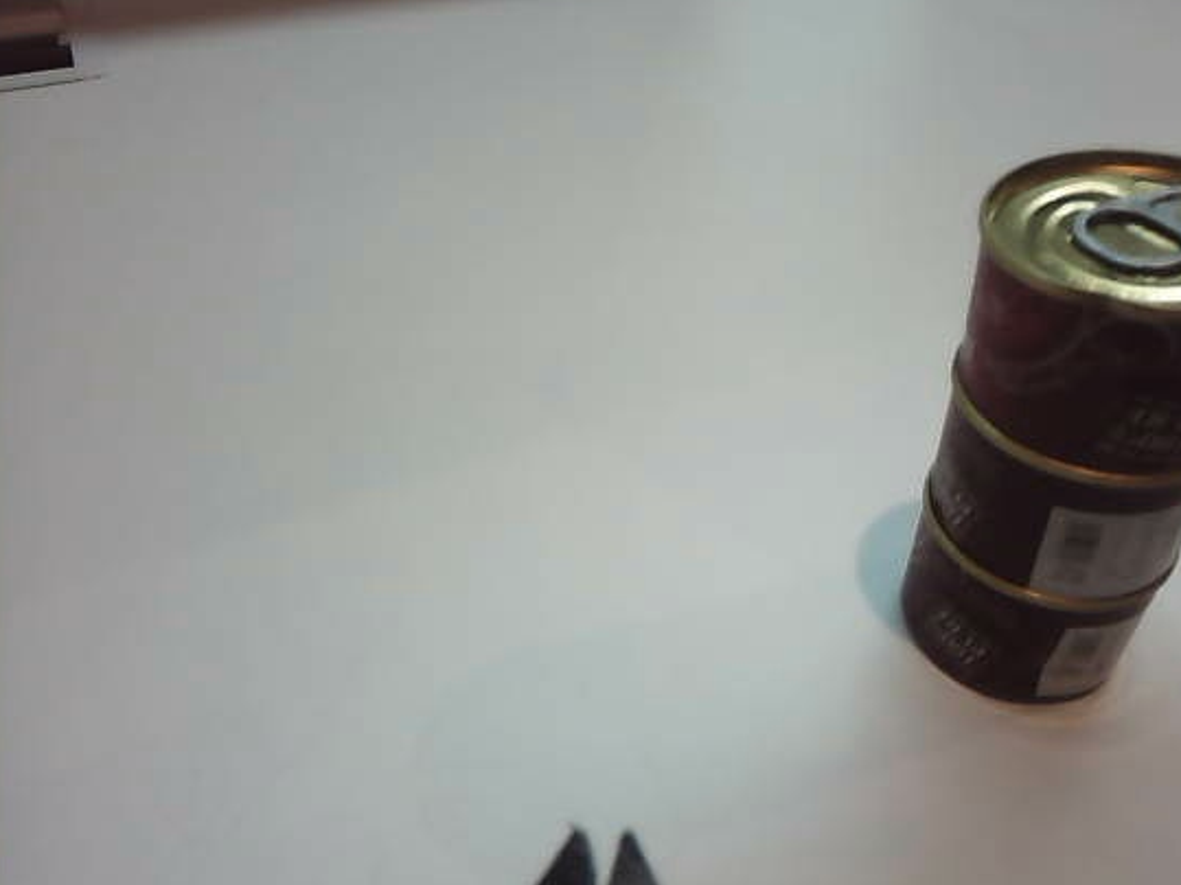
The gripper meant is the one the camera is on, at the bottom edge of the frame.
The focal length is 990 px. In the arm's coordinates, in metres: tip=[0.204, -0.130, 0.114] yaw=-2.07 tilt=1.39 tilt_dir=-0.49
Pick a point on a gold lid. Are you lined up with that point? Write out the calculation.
Gold lid: pixel (1164, 235)
Where the gripper would land if lowered straight down: below the image
Offset right in the image: about 0.088 m
Offset up in the image: about 0.111 m
Image right, in the arm's axes = (cos(yaw), sin(yaw)) = (cos(-2.07), sin(-2.07)) = (-0.479, -0.878)
Image up, in the arm's axes = (-sin(yaw), cos(yaw)) = (0.878, -0.479)
Move = offset right * image right + offset up * image up = 0.088 * (-0.479, -0.878) + 0.111 * (0.878, -0.479) = (0.055, -0.130) m
Target = tip + move = (0.204, -0.130) + (0.055, -0.130) = (0.259, -0.260) m
Length of the move = sqrt(0.055^2 + (-0.130)^2) = 0.141 m
Lined up (within 0.02 m)? 0.141 >= 0.02, so no
